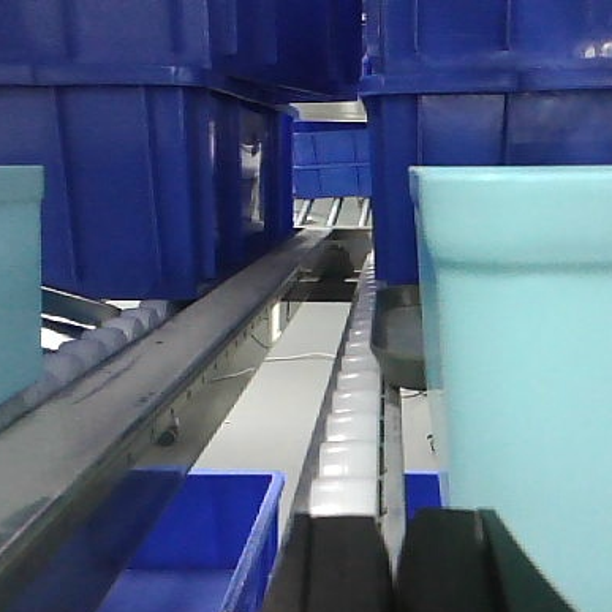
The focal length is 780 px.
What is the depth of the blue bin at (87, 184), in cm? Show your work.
Physical span ≈ 16.6 cm
Endpoints: (87, 70), (87, 294)
Apparent span = 294 - 70 = 224 px
Distance from the camera = focal length × physical span / apparent span = 780 × 16.6 / 224 = 57.8 cm
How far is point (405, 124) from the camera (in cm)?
58.1
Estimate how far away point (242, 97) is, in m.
0.640
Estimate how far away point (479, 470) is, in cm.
21.0
